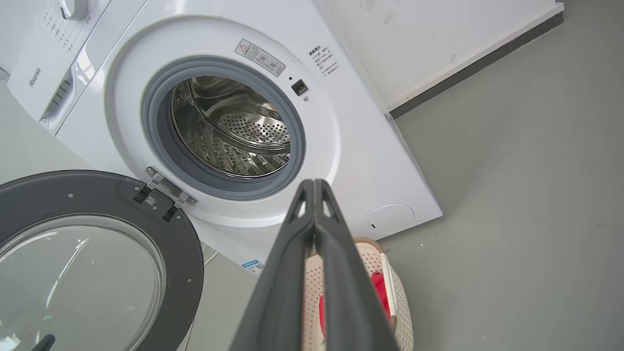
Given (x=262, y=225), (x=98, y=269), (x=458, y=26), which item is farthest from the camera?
(x=458, y=26)

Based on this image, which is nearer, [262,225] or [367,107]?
[367,107]

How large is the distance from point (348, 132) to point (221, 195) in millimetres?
367

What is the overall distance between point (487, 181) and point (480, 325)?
1.150 feet

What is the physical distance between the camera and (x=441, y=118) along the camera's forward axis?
0.88 m

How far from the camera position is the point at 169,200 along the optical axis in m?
0.58

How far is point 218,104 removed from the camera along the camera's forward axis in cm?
86.2

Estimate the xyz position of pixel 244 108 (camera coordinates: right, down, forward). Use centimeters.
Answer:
(-22.8, -23.1, 84.8)

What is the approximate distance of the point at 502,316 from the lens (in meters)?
0.43

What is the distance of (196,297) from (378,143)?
553 mm

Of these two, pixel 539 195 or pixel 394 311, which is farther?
pixel 539 195

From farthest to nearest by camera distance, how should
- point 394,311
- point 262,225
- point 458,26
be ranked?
1. point 458,26
2. point 262,225
3. point 394,311

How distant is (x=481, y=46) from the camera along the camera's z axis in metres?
0.87

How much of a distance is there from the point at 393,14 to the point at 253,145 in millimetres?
684

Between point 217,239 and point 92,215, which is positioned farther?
point 217,239

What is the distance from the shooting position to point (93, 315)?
17.59 inches

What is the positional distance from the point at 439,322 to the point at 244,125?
0.80 m

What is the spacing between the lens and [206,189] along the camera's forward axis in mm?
610

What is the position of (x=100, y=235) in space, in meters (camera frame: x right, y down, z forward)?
(-0.413, 0.122, 0.464)

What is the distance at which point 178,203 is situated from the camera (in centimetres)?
60.1

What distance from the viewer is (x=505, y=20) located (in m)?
0.81

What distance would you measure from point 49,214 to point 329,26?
23.19 inches

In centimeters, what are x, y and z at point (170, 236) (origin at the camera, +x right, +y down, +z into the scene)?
(-32.4, 14.6, 55.8)
